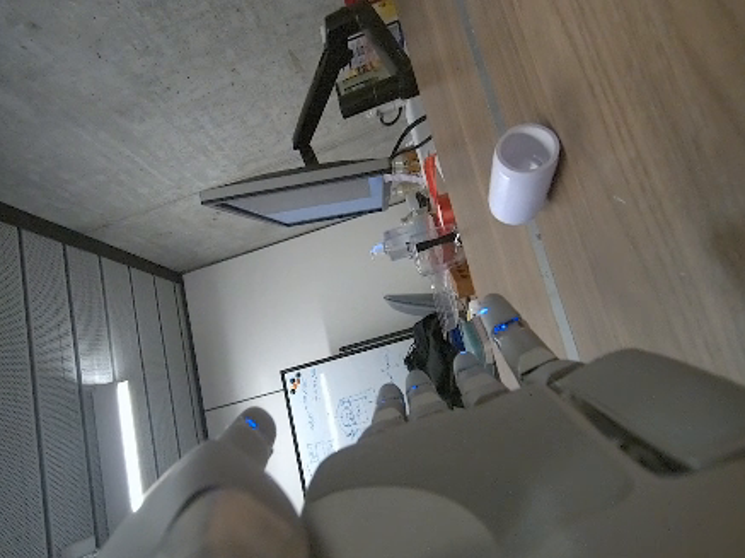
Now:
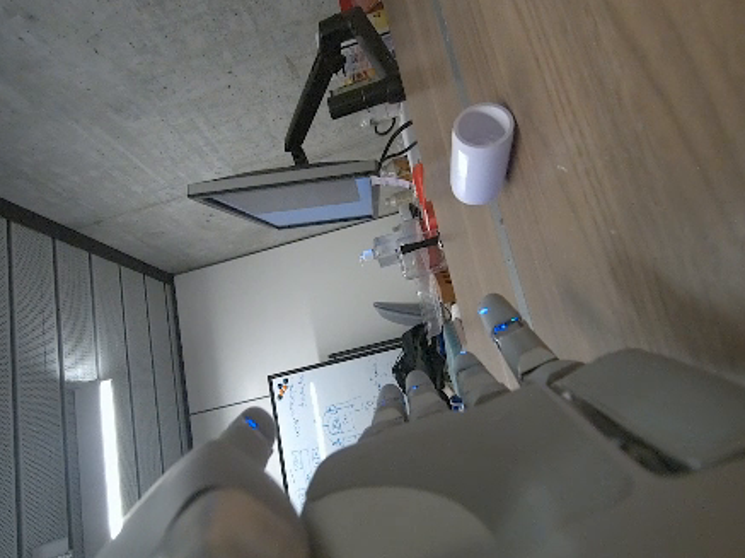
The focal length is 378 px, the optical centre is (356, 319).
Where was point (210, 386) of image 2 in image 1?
[223, 382]
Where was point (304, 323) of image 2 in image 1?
[314, 317]
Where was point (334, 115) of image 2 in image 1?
[346, 114]
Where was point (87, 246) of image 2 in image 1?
[97, 249]
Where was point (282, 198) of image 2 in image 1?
[294, 199]
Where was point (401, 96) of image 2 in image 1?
[414, 91]
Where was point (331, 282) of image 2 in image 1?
[339, 274]
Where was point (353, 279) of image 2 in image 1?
[361, 270]
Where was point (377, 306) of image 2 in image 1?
[388, 298]
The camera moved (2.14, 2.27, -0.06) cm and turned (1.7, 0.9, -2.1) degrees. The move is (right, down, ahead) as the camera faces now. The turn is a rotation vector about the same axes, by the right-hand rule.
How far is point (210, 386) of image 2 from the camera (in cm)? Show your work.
Same point in image 1: (223, 382)
Lens distortion: small
Without the rotation = (223, 382) rotated by (-1.7, -0.9, 2.1) degrees = (213, 389)
Disparity in x = 213 - 210 = 3 px, too small to triangulate
Estimated depth ~ 241.1 cm
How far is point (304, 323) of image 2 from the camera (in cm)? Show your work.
Same point in image 1: (314, 317)
Lens distortion: small
Without the rotation = (314, 317) rotated by (-1.7, -0.9, 2.1) degrees = (308, 327)
Disparity in x = 308 - 304 = 4 px, too small to triangulate
Estimated depth ~ 238.5 cm
